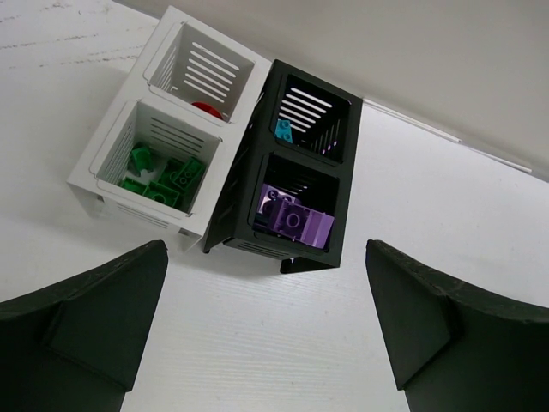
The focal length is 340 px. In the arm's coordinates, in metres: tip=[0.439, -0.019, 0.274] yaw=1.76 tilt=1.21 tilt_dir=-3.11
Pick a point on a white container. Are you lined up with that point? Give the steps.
White container: at (190, 63)
Spot straight below the gripper: (184, 286)
Gap right in the image ≈ -0.022 m
Gap up in the image ≈ 0.223 m
Image right, in the arm's axes = (cos(yaw), sin(yaw)) = (cos(1.76), sin(1.76)) = (-0.188, 0.982)
Image up, in the arm's axes = (-sin(yaw), cos(yaw)) = (-0.982, -0.188)
Move = gap right × image right + gap up × image up = -0.022 × (-0.188, 0.982) + 0.223 × (-0.982, -0.188) = (-0.215, -0.064) m
New position = tip + move = (0.439, -0.019) + (-0.215, -0.064) = (0.224, -0.083) m
Distance to move = √((-0.215)² + (-0.064)²) = 0.224 m
Lined up (within 0.02 m)? 0.224 ≥ 0.02, so no
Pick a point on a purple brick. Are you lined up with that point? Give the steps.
Purple brick: at (292, 221)
Spot straight below the gripper: (184, 286)
Gap right in the image ≈ 0.081 m
Gap up in the image ≈ 0.054 m
Image right, in the arm's axes = (cos(yaw), sin(yaw)) = (cos(1.76), sin(1.76)) = (-0.188, 0.982)
Image up, in the arm's axes = (-sin(yaw), cos(yaw)) = (-0.982, -0.188)
Move = gap right × image right + gap up × image up = 0.081 × (-0.188, 0.982) + 0.054 × (-0.982, -0.188) = (-0.068, 0.069) m
New position = tip + move = (0.439, -0.019) + (-0.068, 0.069) = (0.371, 0.050) m
Distance to move = √((-0.068)² + 0.069²) = 0.097 m
Lined up (within 0.02 m)? 0.097 ≥ 0.02, so no
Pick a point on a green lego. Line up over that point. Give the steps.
Green lego: at (157, 192)
Spot straight below the gripper: (184, 286)
Gap right in the image ≈ -0.040 m
Gap up in the image ≈ 0.091 m
Image right, in the arm's axes = (cos(yaw), sin(yaw)) = (cos(1.76), sin(1.76)) = (-0.188, 0.982)
Image up, in the arm's axes = (-sin(yaw), cos(yaw)) = (-0.982, -0.188)
Move = gap right × image right + gap up × image up = -0.040 × (-0.188, 0.982) + 0.091 × (-0.982, -0.188) = (-0.082, -0.056) m
New position = tip + move = (0.439, -0.019) + (-0.082, -0.056) = (0.357, -0.075) m
Distance to move = √((-0.082)² + (-0.056)²) = 0.099 m
Already lined up (within 0.02 m)? 0.099 ≥ 0.02, so no
